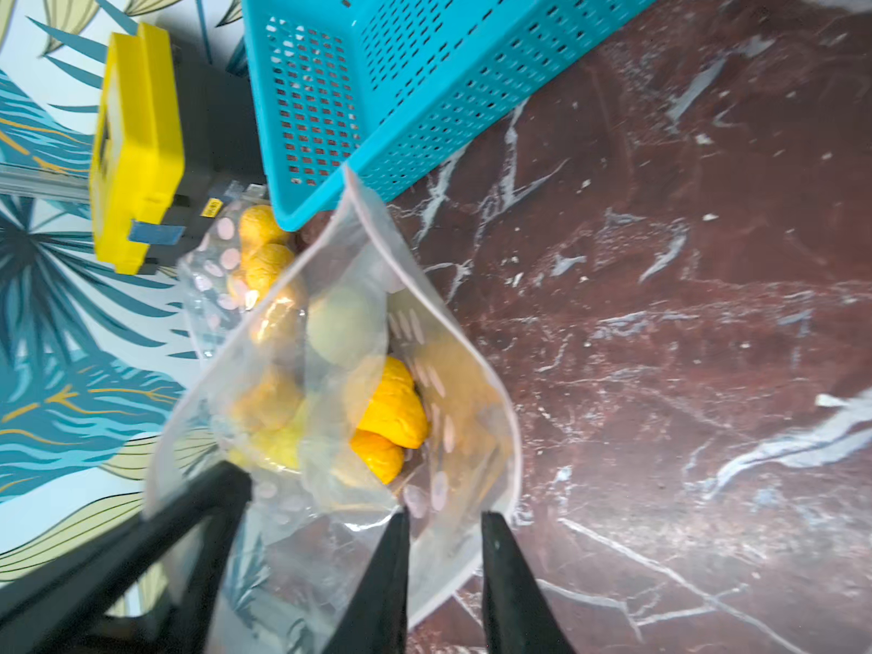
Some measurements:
<question>Need the left-right offset of the orange-yellow fruit at [381, 455] wrt the fingertips.
[a] right by 6.2 centimeters
[b] left by 6.2 centimeters</question>
<answer>b</answer>
<question>The orange-yellow fruit at [381, 455]: how far in front of the fingers, along the direction the hand points?
[a] 9.4 centimeters
[b] 4.4 centimeters
[c] 20.2 centimeters</question>
<answer>c</answer>
